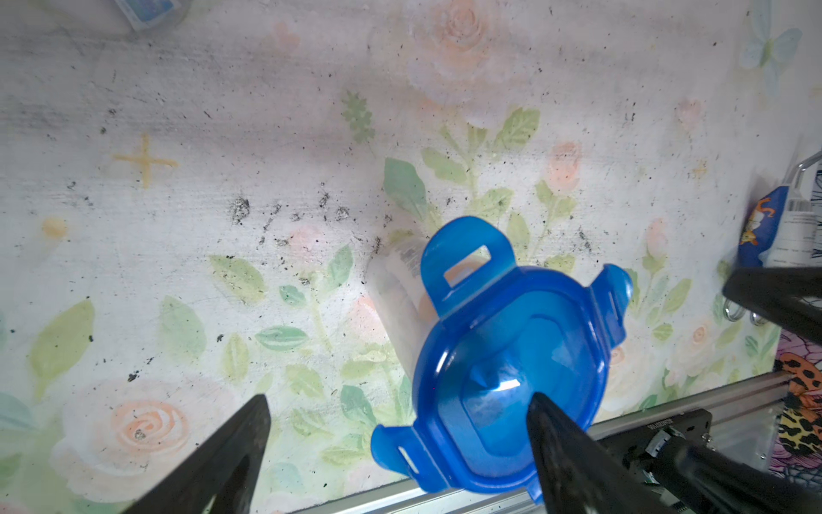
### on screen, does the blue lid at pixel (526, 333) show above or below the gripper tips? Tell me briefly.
The blue lid at pixel (526, 333) appears above the gripper tips in the shot.

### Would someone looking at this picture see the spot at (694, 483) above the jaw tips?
No.

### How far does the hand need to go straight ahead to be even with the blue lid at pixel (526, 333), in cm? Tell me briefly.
The approach-axis offset between the TCP and the blue lid at pixel (526, 333) is 2.6 cm.

